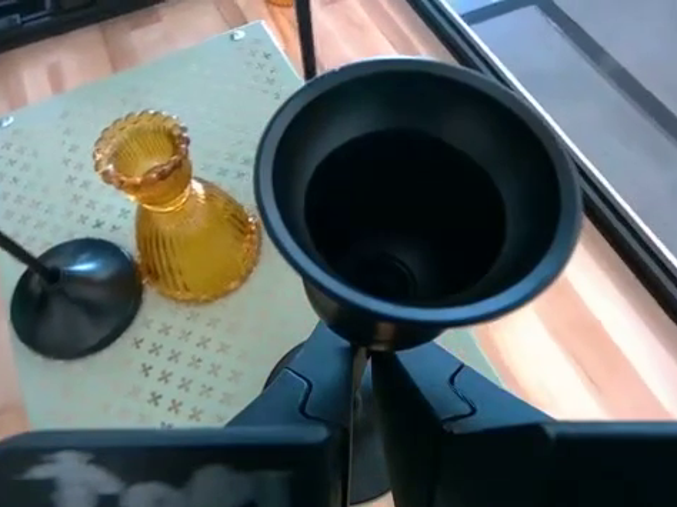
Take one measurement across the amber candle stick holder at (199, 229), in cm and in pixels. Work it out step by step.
Real size ≈ 10.1 cm
Opposite edges: (139, 111), (222, 296)
Size in pixels = √((222 − 139)² + (296 − 111)²) = 203 px
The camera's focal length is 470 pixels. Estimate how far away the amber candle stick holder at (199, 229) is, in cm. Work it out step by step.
Distance = focal length × real size ÷ size in pixels = 470 × 10.1 ÷ 203 = 23.4 cm
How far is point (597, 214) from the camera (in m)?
0.409
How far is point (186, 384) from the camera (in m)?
0.231
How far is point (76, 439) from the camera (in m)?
0.034
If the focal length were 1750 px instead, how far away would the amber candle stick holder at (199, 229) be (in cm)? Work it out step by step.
Distance = focal length × real size ÷ size in pixels = 1750 × 10.1 ÷ 203 = 87.1 cm
